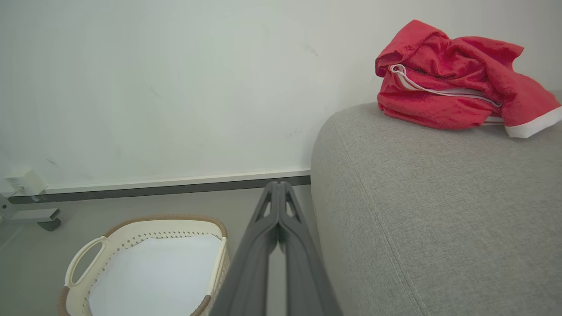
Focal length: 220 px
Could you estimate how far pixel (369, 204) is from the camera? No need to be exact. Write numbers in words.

Twenty-six centimetres.

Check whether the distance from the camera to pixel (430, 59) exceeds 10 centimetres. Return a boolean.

True

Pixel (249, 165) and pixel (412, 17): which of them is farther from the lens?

Pixel (249, 165).

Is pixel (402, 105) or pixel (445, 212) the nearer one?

Pixel (445, 212).

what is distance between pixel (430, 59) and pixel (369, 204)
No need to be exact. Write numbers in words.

Twenty-three centimetres.

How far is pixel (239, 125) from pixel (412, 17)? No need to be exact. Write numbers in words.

Fifty-one centimetres.

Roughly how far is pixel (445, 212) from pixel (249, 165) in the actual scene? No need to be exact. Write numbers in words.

Fifty-nine centimetres.

